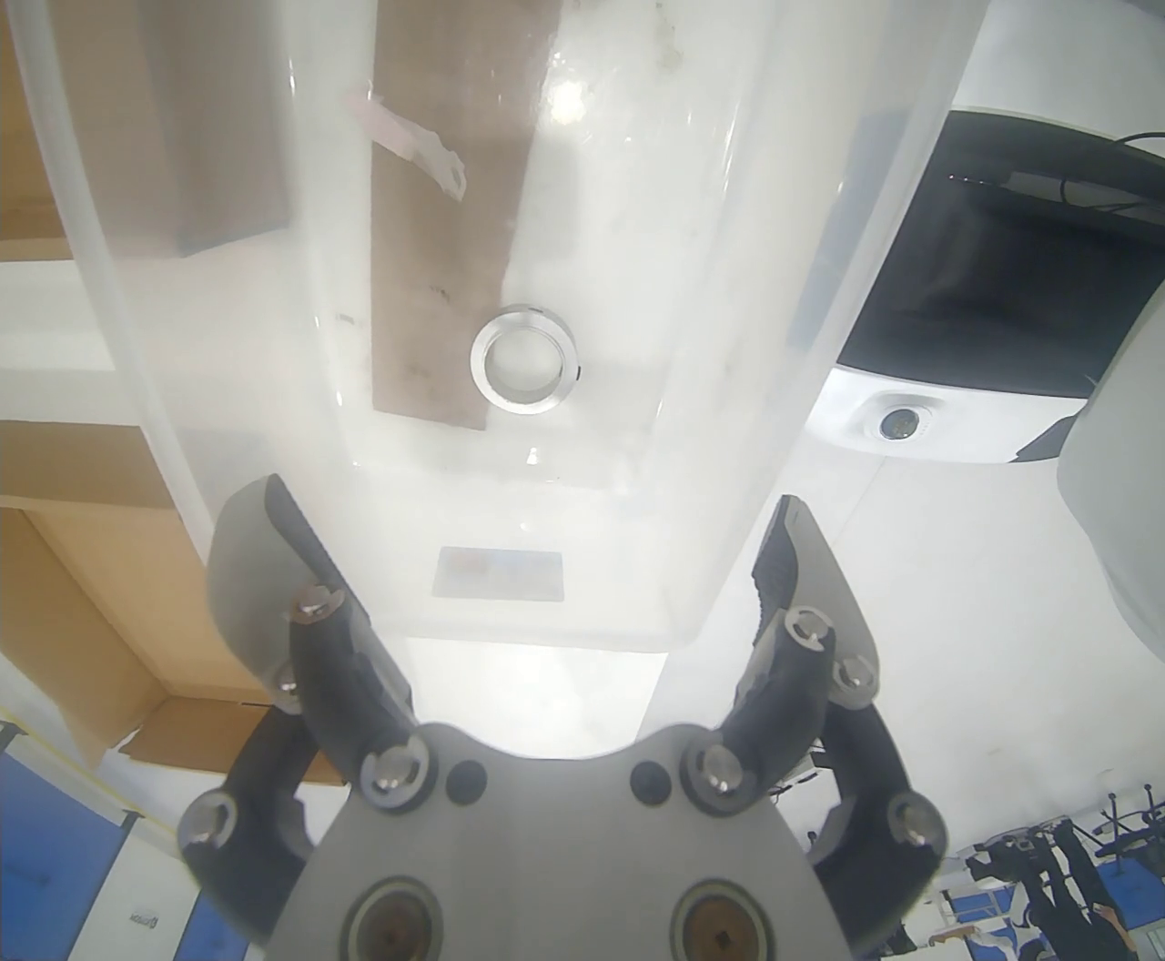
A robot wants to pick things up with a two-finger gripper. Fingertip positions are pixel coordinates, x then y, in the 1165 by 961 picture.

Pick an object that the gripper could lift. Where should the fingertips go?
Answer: [[451, 342], [597, 377]]

